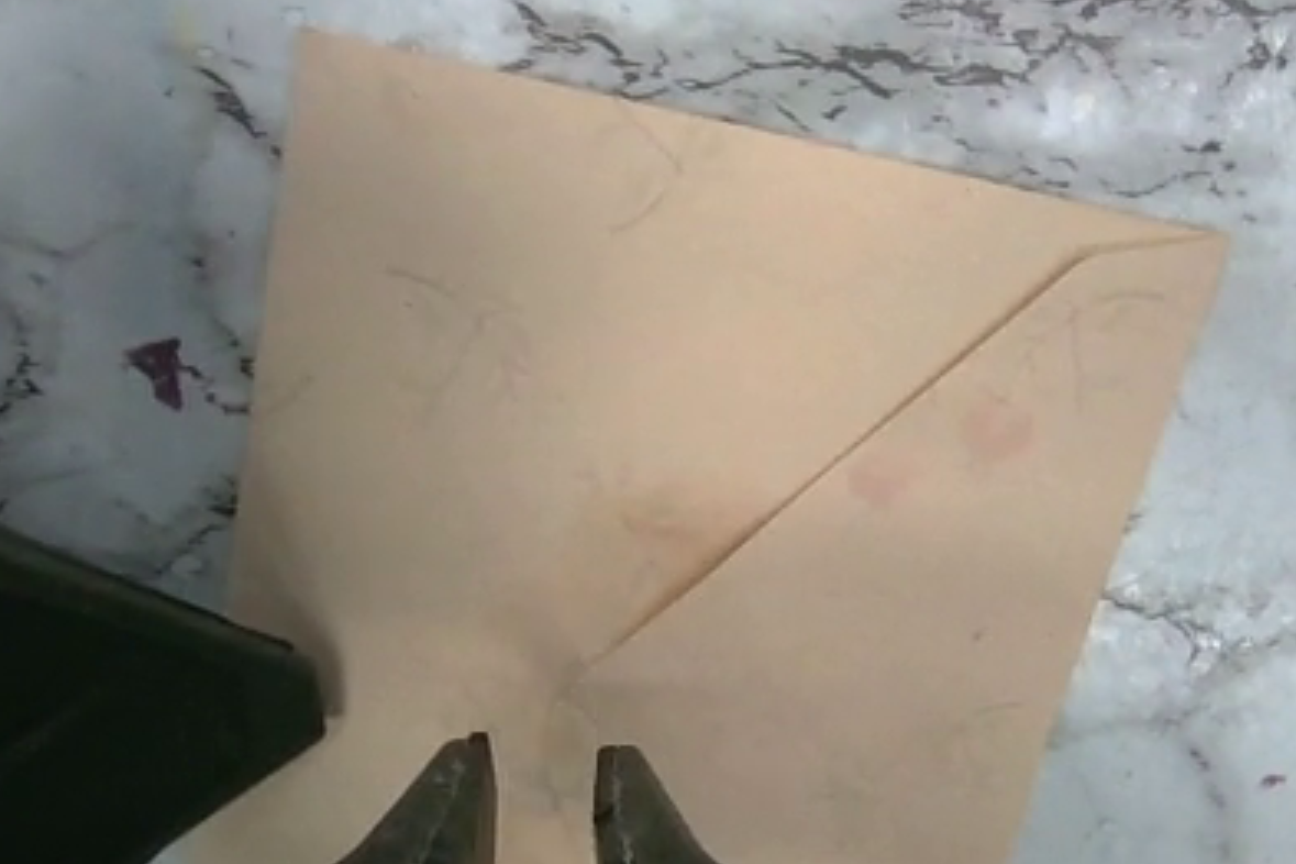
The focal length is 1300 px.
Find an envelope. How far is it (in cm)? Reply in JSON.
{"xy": [651, 403], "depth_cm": 16.3}
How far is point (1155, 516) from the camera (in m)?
0.16
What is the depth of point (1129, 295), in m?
0.15
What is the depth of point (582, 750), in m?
0.18
